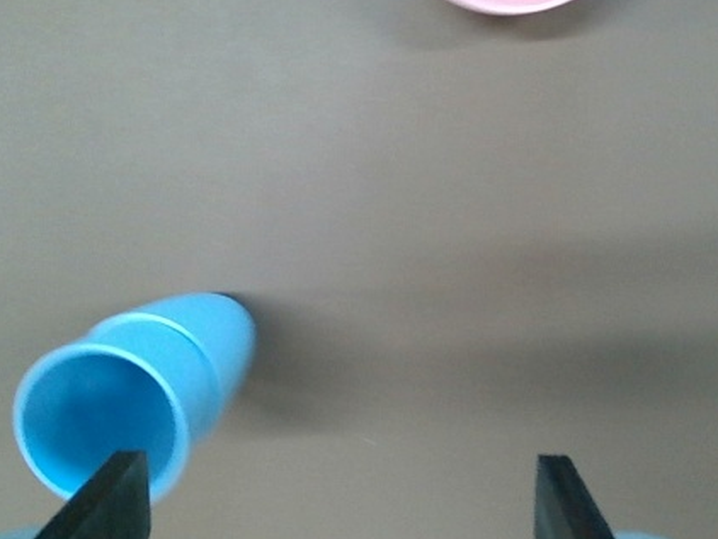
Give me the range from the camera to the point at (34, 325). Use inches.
19 in

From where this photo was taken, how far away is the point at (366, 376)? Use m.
0.44 m

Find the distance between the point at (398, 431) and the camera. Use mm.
449 mm

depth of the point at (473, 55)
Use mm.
393 mm

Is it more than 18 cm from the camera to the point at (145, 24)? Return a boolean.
true

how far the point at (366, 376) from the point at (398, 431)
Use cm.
4 cm

